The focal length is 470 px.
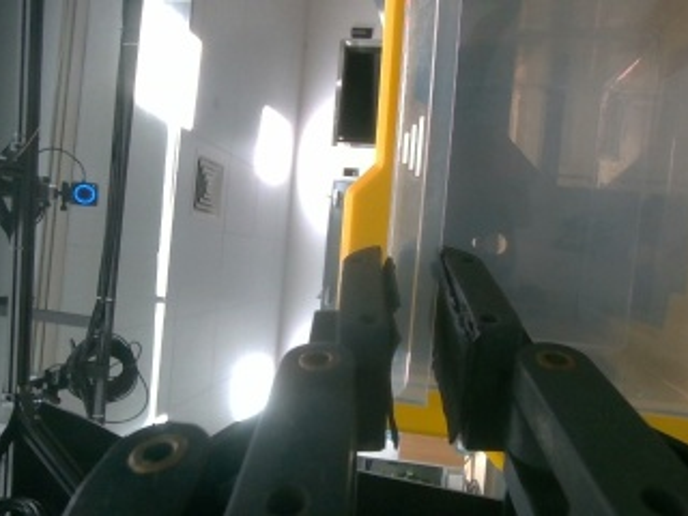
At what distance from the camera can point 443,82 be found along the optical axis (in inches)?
4.03

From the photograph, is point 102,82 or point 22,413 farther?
point 102,82

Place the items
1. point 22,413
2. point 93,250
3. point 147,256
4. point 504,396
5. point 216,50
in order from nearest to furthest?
point 504,396 < point 22,413 < point 93,250 < point 147,256 < point 216,50

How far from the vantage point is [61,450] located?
48.62 inches

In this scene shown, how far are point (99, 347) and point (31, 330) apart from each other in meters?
0.354

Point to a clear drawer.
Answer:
[572,203]

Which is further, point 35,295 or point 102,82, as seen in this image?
point 102,82

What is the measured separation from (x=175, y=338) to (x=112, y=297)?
1.305 meters

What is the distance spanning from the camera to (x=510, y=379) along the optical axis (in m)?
0.077

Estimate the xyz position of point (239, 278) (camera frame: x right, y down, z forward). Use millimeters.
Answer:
(-762, 150, 3468)

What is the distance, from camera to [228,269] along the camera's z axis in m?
3.322

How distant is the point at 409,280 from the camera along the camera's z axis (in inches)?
4.24

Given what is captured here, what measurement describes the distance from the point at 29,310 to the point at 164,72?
5.943ft

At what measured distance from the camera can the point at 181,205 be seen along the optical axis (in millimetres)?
2818

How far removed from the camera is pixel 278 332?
160.28 inches

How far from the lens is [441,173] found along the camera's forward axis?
0.105 m

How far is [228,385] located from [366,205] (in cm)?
353.6

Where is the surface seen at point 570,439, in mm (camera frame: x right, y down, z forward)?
(28, 23, 56)
